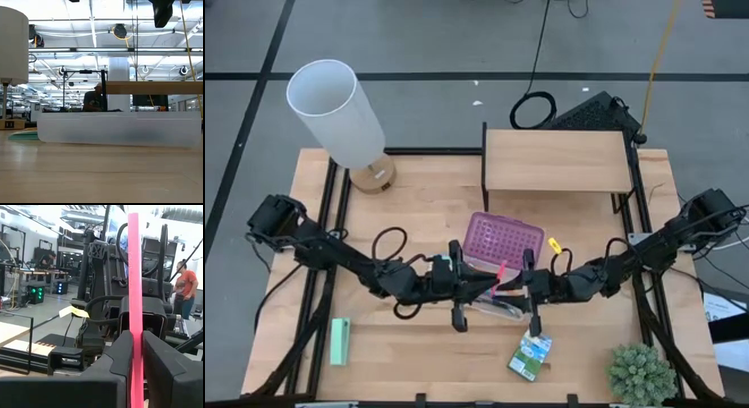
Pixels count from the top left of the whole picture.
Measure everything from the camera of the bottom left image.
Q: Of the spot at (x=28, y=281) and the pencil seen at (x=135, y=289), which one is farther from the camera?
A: The spot at (x=28, y=281).
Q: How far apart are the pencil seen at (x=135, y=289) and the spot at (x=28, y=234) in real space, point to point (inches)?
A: 221.9 inches.
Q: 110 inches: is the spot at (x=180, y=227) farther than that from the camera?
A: Yes.
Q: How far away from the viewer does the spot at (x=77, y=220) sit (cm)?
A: 506.7 centimeters.
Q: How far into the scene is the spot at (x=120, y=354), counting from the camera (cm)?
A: 7.4 centimeters.
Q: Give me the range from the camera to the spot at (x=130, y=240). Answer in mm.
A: 106 millimeters.
